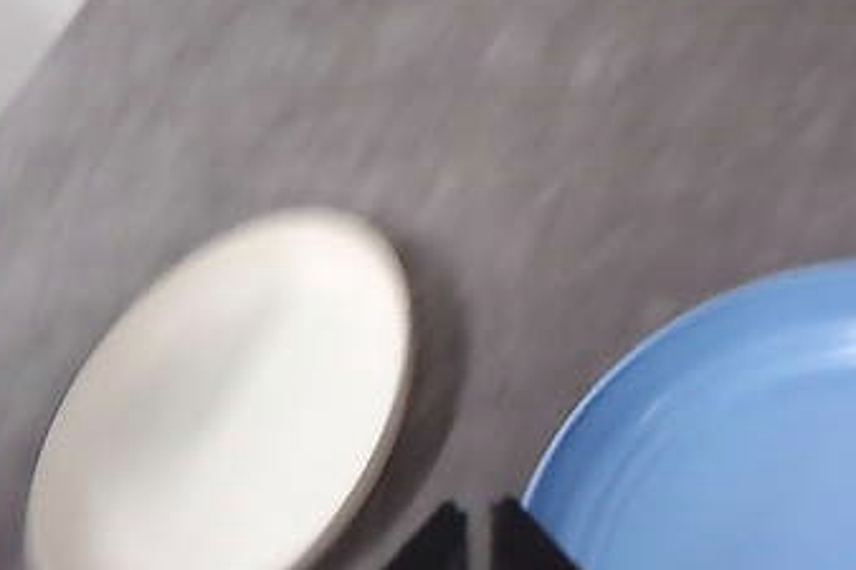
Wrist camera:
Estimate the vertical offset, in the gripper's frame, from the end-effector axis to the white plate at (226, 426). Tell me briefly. It's 17.7 centimetres down.
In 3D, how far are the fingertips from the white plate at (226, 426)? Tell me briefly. Close to 39.9 centimetres.
